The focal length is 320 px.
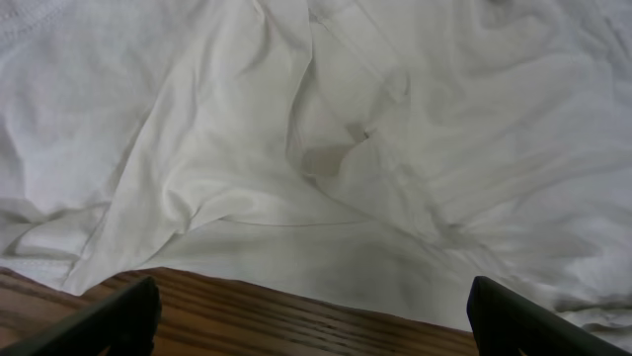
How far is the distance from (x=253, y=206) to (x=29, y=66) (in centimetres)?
12.7

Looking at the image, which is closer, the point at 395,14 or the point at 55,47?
the point at 55,47

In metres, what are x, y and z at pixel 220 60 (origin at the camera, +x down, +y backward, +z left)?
(-0.063, -0.171, 0.052)

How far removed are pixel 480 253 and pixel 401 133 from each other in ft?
0.45

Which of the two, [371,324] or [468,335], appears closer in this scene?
[371,324]

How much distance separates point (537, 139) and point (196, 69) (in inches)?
10.38

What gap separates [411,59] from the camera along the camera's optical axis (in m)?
0.21

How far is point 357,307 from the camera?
0.25 m

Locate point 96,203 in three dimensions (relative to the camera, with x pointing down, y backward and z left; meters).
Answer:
(0.013, -0.170, 0.118)

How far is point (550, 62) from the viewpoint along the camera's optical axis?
0.24 meters

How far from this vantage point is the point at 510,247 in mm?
283

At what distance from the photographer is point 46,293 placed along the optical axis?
0.17 meters

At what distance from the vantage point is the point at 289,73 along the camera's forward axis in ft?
0.61

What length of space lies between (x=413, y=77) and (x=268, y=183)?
0.12 meters

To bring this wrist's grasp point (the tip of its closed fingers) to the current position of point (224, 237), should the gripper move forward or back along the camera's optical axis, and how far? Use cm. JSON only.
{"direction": "forward", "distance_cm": 10.3}

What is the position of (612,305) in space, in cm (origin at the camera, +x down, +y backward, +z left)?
(14.6, -36.8, -34.2)

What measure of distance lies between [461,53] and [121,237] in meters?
0.24

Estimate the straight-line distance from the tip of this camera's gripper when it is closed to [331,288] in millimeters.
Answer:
146

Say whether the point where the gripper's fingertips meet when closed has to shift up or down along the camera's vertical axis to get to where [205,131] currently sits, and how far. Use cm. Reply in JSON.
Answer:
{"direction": "up", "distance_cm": 6.0}

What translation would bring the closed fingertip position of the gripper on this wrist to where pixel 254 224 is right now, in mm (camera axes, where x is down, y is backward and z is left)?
(-5, -107, 38)

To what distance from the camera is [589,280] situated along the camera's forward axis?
1.113 feet

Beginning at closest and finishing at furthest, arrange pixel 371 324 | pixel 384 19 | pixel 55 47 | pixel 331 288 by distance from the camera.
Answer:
pixel 55 47
pixel 384 19
pixel 331 288
pixel 371 324

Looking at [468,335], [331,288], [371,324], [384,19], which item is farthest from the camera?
[468,335]

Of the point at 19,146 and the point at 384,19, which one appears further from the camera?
the point at 384,19

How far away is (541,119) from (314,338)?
0.25 m

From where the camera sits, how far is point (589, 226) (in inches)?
12.40

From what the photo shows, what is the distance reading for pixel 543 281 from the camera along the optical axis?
31.4 centimetres
